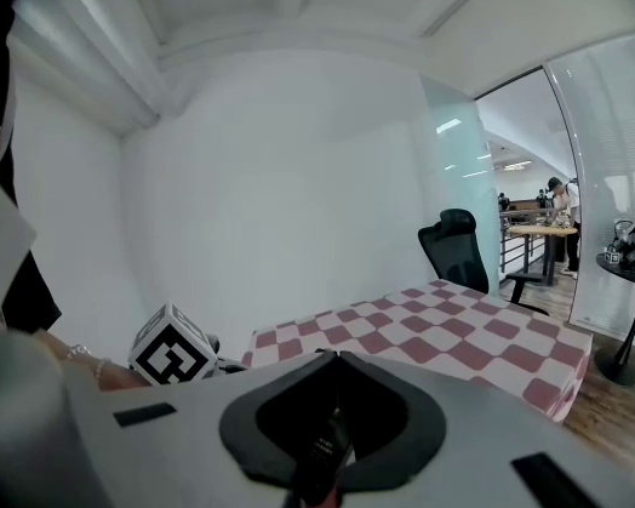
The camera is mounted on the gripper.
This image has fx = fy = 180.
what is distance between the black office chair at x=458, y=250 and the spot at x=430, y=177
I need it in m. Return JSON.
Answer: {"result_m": 0.665}
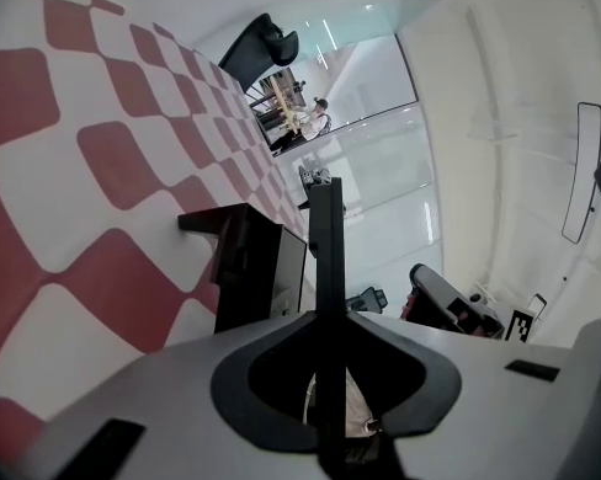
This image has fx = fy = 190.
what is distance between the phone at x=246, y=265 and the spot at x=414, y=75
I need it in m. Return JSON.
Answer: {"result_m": 2.577}
